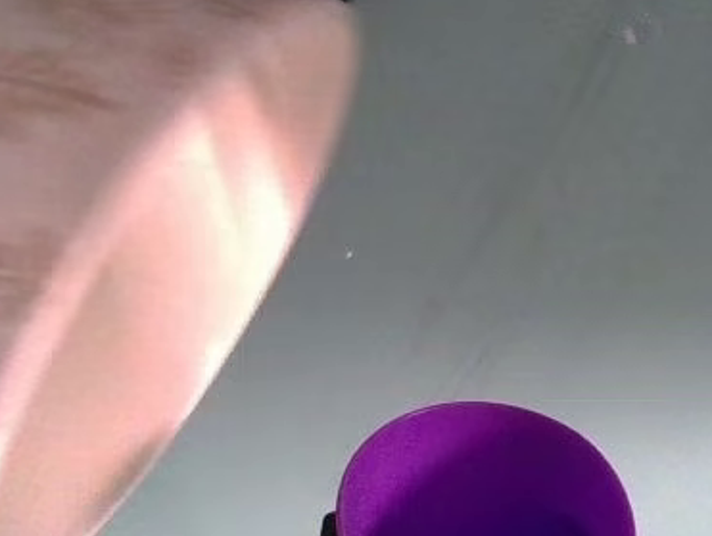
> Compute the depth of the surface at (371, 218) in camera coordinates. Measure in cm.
Approximately 73.5 centimetres.
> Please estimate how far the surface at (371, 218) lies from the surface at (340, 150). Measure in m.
Estimated: 0.073 metres.
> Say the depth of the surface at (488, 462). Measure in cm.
The surface at (488, 462) sits about 15.8 centimetres away.
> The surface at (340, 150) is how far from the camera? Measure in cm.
Its depth is about 74.1 centimetres.
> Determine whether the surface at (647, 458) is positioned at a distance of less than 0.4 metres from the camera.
Nope
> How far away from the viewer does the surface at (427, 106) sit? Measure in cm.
It's 73.6 centimetres away.
